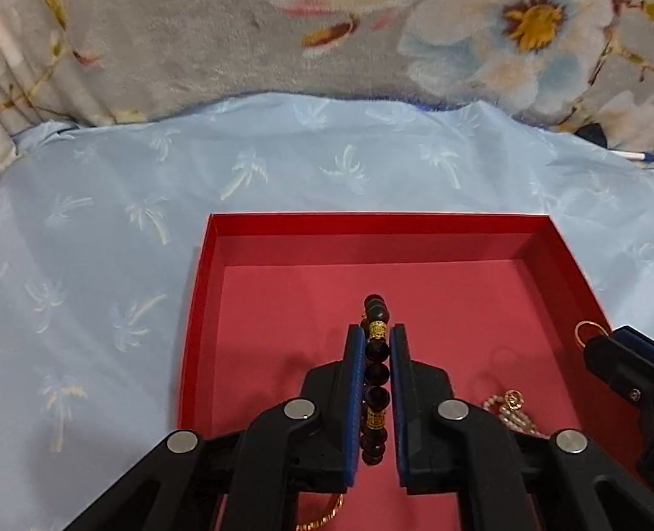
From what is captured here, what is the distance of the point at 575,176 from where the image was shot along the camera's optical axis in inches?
12.60

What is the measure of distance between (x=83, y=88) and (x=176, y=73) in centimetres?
12.1

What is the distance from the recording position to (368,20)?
0.29m

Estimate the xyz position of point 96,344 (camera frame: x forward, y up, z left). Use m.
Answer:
(0.216, -0.054, 0.152)

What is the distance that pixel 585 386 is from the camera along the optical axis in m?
0.20

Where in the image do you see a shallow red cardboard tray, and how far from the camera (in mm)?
(563, 261), 232 mm

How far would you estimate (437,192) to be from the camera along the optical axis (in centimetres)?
30.0

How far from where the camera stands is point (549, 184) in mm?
311

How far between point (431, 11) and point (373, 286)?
250 millimetres

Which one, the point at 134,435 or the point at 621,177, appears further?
the point at 621,177

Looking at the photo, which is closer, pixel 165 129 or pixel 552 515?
pixel 552 515

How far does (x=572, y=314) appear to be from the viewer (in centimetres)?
22.2

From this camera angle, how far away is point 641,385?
0.10 m

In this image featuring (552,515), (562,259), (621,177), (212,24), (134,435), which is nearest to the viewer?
(552,515)

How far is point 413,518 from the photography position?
165mm

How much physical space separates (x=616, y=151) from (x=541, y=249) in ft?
0.95

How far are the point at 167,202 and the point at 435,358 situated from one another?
0.758 feet

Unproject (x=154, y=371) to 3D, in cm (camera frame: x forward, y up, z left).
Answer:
(21.2, -6.5, 10.7)
